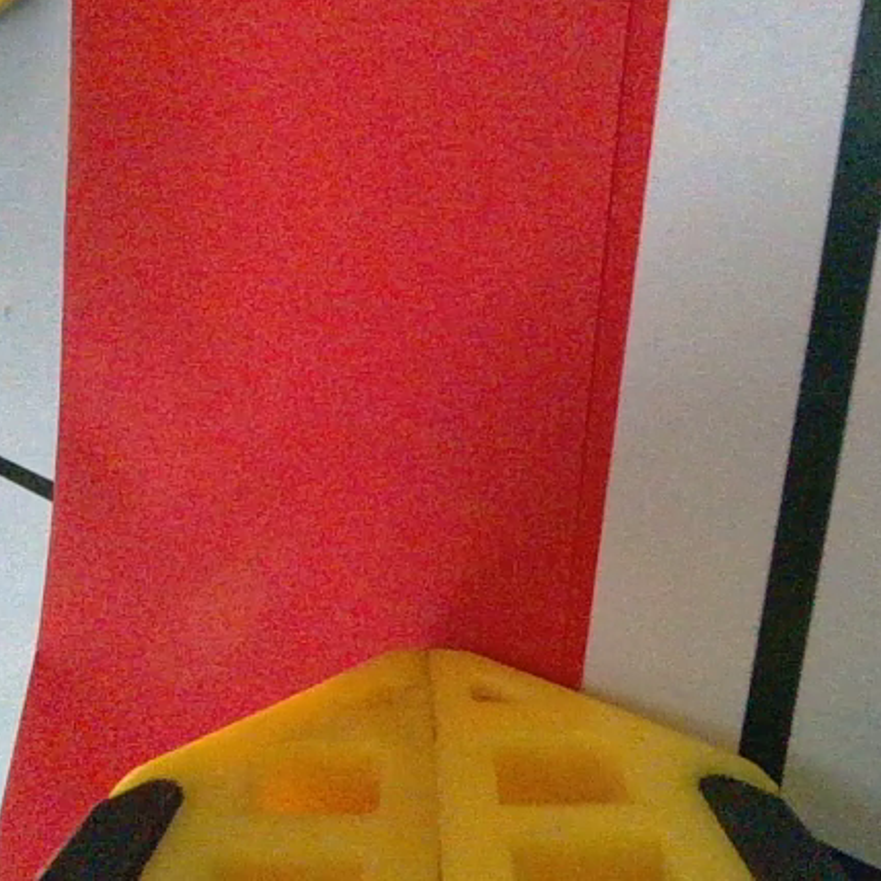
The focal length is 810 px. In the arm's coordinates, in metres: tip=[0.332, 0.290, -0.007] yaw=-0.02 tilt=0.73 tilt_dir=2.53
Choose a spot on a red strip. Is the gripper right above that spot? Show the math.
Red strip: at (350, 204)
Going straight down, the gripper lands at: (438, 696)
Error right in the image ≈ -0.005 m
Error up in the image ≈ 0.055 m
Image right, in the arm's axes = (cos(yaw), sin(yaw)) = (cos(-0.02), sin(-0.02)) = (1.000, -0.020)
Image up, in the arm's axes = (-sin(yaw), cos(yaw)) = (0.020, 1.000)
Move = error right * image right + error up * image up = -0.005 * (1.000, -0.020) + 0.055 * (0.020, 1.000) = (-0.004, 0.055) m
Target = tip + move = (0.332, 0.290) + (-0.004, 0.055) = (0.328, 0.345) m
Distance to move = sqrt((-0.004)^2 + 0.055^2) = 0.055 m
Lined up (within 0.02 m)? 0.055 >= 0.02, so no
